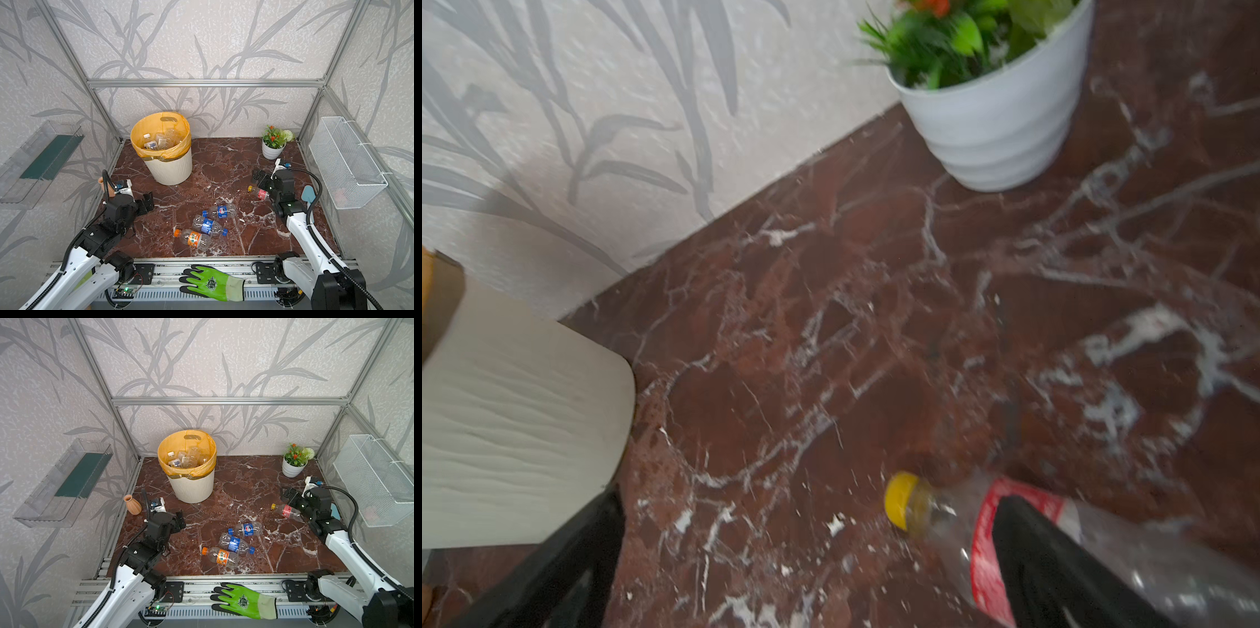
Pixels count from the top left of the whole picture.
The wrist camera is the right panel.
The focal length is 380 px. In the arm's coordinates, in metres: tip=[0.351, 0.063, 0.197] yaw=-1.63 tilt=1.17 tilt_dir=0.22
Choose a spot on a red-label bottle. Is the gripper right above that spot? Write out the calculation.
Red-label bottle: at (1104, 544)
Spot straight below the gripper: (950, 544)
Offset right in the image: about 0.064 m
Offset up in the image: about -0.002 m
Image right, in the arm's axes = (cos(yaw), sin(yaw)) = (cos(-1.63), sin(-1.63)) = (-0.059, -0.998)
Image up, in the arm's axes = (-sin(yaw), cos(yaw)) = (0.998, -0.059)
Move = offset right * image right + offset up * image up = 0.064 * (-0.059, -0.998) + (-0.002) * (0.998, -0.059) = (-0.006, -0.064) m
Target = tip + move = (0.351, 0.063) + (-0.006, -0.064) = (0.345, -0.001) m
Distance to move = sqrt((-0.006)^2 + (-0.064)^2) = 0.064 m
Lined up (within 0.02 m)? 0.064 >= 0.02, so no
